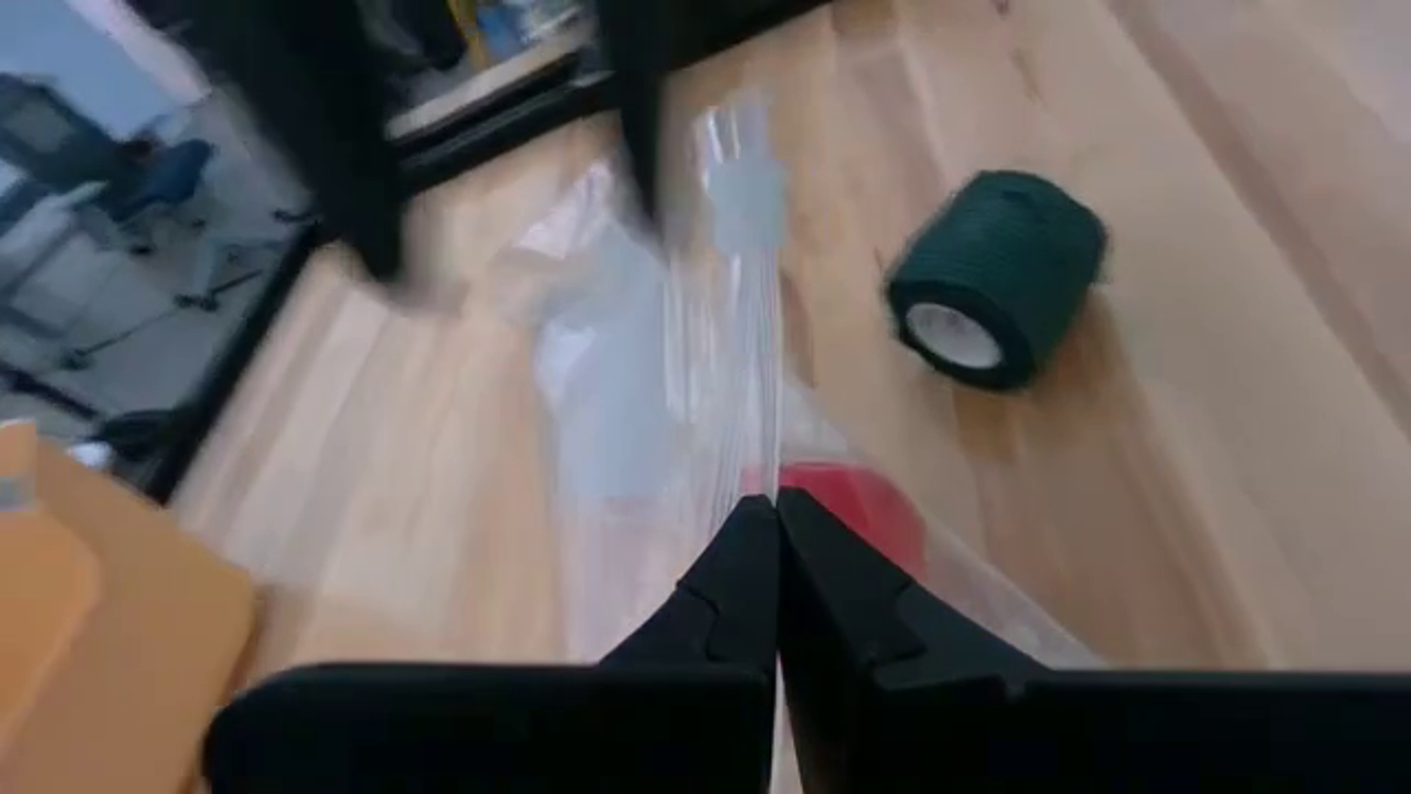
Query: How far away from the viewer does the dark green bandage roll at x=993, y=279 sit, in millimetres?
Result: The camera is 210 mm from the dark green bandage roll at x=993, y=279.
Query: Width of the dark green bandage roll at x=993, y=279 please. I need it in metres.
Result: Probably around 0.054 m.
